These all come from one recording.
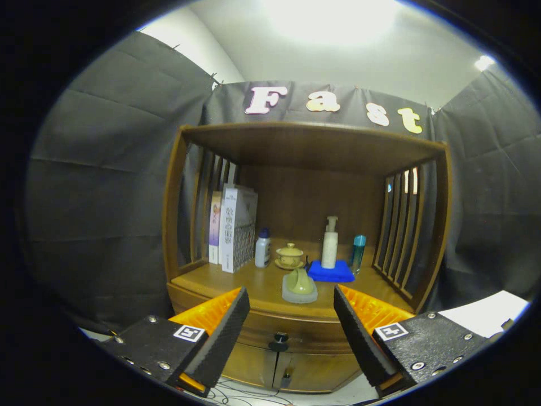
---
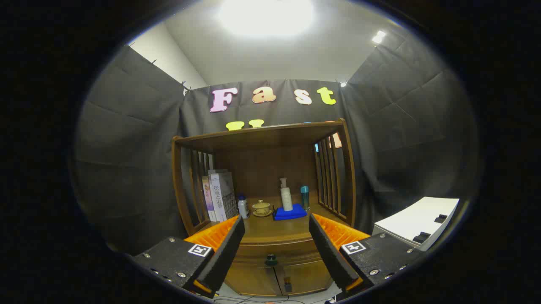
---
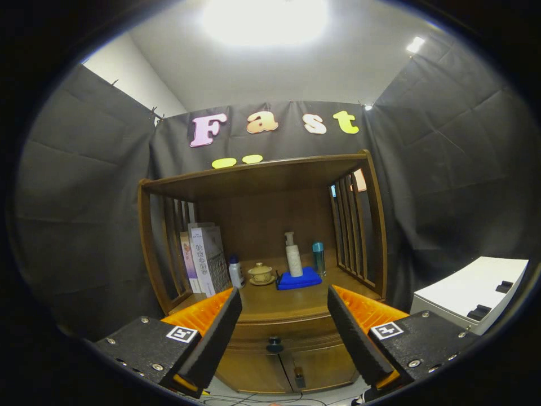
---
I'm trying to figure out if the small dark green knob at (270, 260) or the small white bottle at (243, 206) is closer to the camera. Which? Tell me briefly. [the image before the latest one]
That would be the small dark green knob.
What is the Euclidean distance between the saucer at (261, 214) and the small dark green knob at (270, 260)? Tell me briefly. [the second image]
I get 25.9 cm.
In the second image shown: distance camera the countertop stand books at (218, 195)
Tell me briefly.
About 47.4 cm from the camera.
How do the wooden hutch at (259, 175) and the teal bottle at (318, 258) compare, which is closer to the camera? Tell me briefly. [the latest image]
That would be the wooden hutch.
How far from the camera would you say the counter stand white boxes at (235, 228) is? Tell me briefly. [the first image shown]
Its depth is about 45.1 cm.
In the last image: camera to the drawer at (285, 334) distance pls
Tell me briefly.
It's 30.1 cm away.
